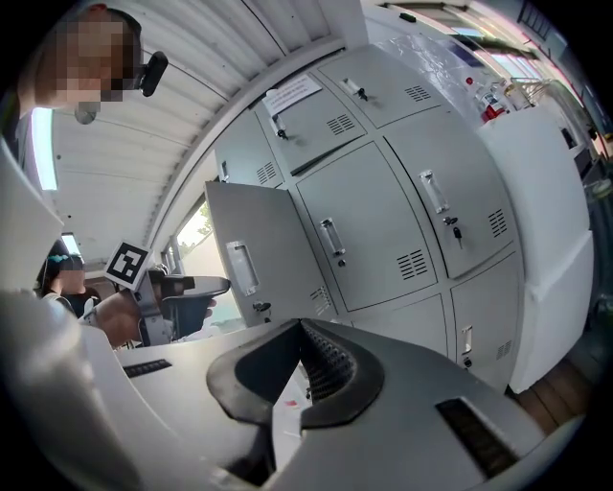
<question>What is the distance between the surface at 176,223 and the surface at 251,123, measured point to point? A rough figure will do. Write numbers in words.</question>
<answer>two hundred fifty-nine centimetres</answer>
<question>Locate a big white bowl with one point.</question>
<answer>not in this picture</answer>
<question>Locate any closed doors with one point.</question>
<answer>384,230</answer>
